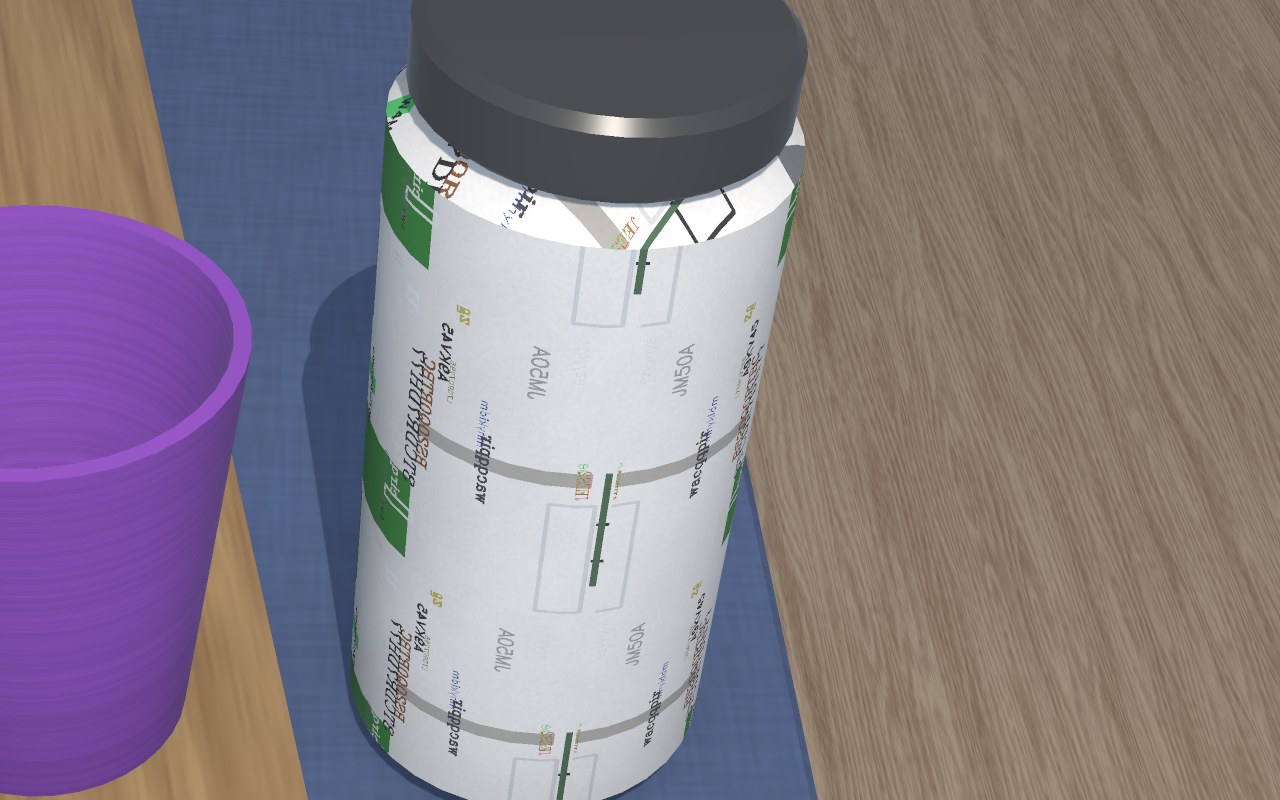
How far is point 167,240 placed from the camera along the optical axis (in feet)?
1.35

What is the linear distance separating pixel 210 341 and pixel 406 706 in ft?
0.24

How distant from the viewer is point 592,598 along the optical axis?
396 mm

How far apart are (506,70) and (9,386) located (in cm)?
13.6

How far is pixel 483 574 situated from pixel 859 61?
2036mm

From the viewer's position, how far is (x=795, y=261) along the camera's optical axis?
2.10m

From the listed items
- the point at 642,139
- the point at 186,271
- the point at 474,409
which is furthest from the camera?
the point at 186,271

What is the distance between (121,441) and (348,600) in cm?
6.1

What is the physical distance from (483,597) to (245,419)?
13.1cm

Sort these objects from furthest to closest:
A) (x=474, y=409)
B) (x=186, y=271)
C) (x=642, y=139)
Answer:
(x=186, y=271) > (x=474, y=409) > (x=642, y=139)

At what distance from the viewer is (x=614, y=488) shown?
380 millimetres

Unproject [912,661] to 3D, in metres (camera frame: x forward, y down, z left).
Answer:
(1.738, 0.192, -0.200)

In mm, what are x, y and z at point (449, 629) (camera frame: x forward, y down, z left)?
(405, 39, 33)

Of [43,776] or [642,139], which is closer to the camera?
[642,139]

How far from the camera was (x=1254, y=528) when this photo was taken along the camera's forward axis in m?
1.90

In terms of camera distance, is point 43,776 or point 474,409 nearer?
point 474,409

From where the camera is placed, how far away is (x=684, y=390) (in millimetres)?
372

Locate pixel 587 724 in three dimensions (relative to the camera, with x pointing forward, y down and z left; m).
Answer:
(0.417, 0.057, 0.009)

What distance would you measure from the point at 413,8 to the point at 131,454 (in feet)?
0.27

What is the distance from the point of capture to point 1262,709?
5.722ft

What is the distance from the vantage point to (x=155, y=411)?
0.43 metres

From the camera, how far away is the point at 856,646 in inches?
68.60
